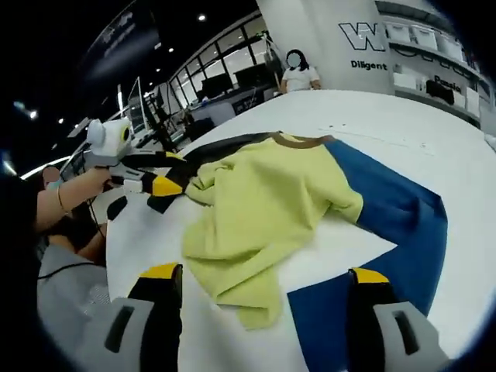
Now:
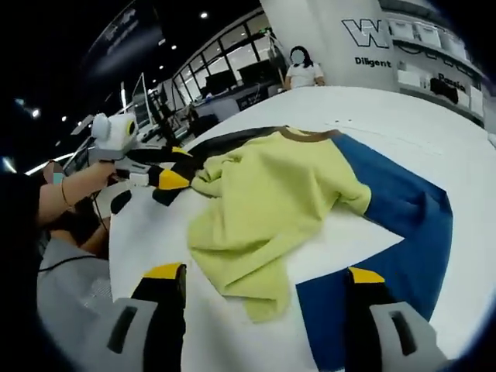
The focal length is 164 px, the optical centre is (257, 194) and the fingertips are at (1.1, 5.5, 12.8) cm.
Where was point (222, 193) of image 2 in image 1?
[214, 201]
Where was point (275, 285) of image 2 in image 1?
[266, 293]
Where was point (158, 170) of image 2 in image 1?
[151, 176]
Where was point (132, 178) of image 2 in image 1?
[126, 185]
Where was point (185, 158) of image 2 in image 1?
[180, 163]
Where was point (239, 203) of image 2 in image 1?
[231, 211]
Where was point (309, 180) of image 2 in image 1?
[300, 189]
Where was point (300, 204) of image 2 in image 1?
[291, 213]
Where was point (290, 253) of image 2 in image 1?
[282, 263]
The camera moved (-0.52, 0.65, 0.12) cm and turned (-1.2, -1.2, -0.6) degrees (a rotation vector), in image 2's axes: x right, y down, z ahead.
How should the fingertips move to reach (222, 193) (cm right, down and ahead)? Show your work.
Same point in image 1: (214, 201)
Lens distortion: small
With the camera's turn undone = (214, 201) rotated by (1.2, 1.2, 0.6) degrees = (218, 197)
Disparity in x = 218 - 222 = -4 px, too small to triangulate
Depth: about 21.0 cm
Right of the camera = (x - centre x) * depth / focal length = (222 - 257) * 21.0 / 164 = -4.5 cm
Down from the camera = (y - centre y) * depth / focal length = (193 - 194) * 21.0 / 164 = -0.1 cm
From the fingertips = (right, down, depth) - fingertips = (-4.5, -0.1, 21.0) - (1.1, 5.5, 12.8) = (-5.6, -5.6, 8.2) cm
Between the fingers? no
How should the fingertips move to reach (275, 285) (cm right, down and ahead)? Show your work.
Same point in image 1: (266, 293)
Lens distortion: too large to triangulate
Depth: about 12.5 cm
Right of the camera: about 1.5 cm
Down from the camera: about 7.7 cm
From the fingertips = (right, down, depth) - fingertips = (1.5, 7.7, 12.5) - (1.1, 5.5, 12.8) = (0.4, 2.2, -0.3) cm
Between the fingers? no
